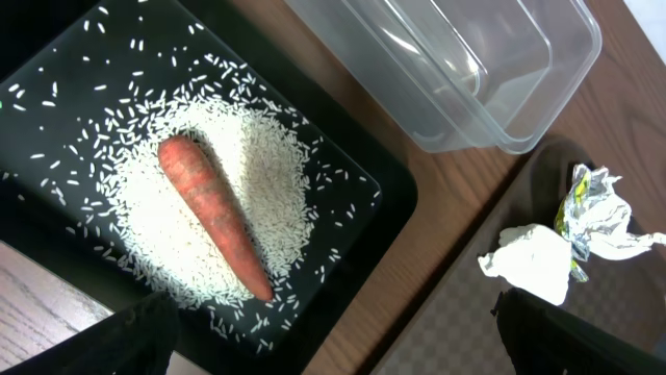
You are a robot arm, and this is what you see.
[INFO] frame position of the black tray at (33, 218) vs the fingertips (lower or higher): higher
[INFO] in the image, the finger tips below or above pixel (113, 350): above
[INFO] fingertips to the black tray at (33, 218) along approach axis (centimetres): 10.8
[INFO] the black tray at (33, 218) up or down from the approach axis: down
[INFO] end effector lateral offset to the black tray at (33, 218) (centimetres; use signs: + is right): -18.7
